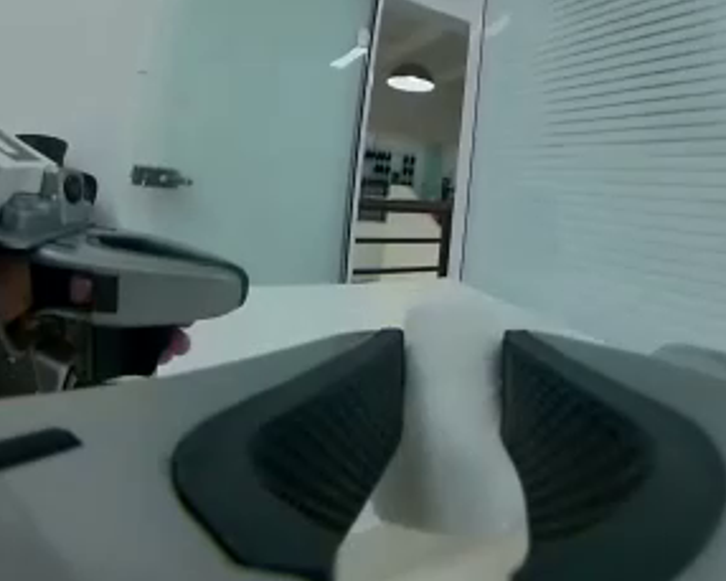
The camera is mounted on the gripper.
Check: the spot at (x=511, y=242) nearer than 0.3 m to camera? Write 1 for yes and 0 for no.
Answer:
0
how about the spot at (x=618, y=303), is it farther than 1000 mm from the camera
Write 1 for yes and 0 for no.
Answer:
0
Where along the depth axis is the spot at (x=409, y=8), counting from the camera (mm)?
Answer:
1700 mm
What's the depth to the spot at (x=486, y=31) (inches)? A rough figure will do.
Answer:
29 in
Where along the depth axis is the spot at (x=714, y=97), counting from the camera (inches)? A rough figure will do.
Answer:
13 in
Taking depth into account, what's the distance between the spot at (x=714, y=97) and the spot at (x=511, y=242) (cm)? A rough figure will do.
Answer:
48 cm
